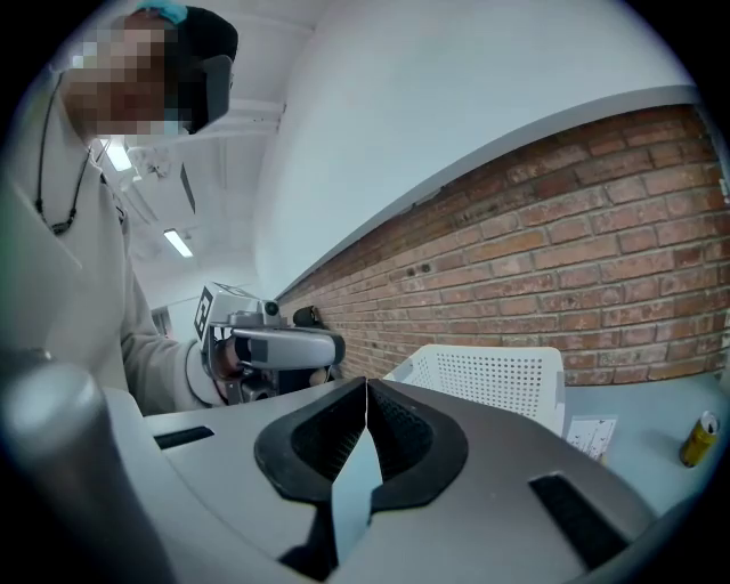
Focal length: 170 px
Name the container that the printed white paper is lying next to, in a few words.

The white perforated basket

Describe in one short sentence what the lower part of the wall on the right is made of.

The lower part of the wall is made of reddish-brown bricks.

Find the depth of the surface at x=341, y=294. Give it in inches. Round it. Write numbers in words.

forty-six inches

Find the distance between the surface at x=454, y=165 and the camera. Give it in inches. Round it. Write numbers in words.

thirteen inches

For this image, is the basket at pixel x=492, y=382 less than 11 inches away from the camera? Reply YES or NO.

NO

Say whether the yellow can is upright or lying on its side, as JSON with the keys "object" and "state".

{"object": "yellow can", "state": "upright"}

